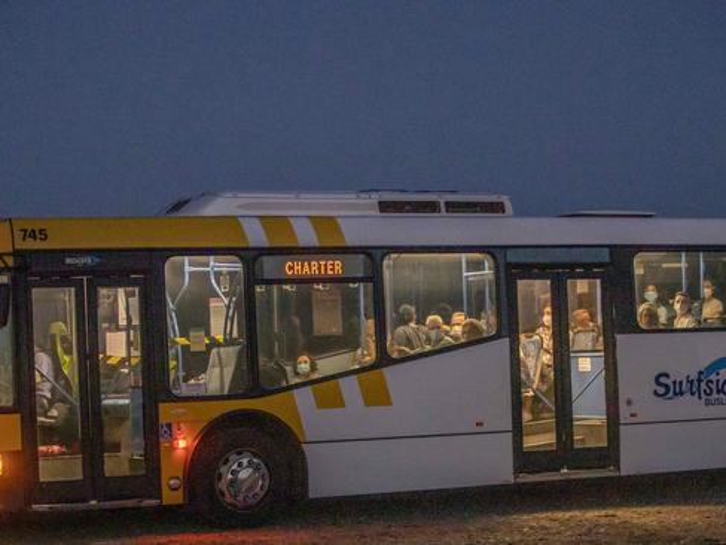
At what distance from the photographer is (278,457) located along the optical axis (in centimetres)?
1306

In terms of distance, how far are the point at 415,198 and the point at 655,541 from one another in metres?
4.48

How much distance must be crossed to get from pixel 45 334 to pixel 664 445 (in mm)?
6629

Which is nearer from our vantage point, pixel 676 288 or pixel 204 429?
pixel 204 429

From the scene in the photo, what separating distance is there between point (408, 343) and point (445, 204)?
1568 mm

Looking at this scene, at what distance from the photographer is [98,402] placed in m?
12.5

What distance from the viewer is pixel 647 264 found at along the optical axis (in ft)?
49.3

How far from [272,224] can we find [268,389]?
63.7 inches

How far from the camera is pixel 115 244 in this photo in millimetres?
12741

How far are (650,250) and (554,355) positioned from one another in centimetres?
173

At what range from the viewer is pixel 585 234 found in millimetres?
14743

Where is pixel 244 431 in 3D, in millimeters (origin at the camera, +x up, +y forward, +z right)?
(-1484, 12964, -1108)

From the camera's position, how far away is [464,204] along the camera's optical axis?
14.4m

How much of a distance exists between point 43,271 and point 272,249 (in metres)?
2.17

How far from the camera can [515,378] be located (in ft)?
46.4

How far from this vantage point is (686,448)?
586 inches

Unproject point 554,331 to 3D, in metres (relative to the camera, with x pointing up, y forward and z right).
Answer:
(-0.61, 14.40, 1.99)

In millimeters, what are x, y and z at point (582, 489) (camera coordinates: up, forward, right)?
(-2521, 16085, 2556)

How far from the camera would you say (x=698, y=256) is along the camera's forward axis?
1531cm
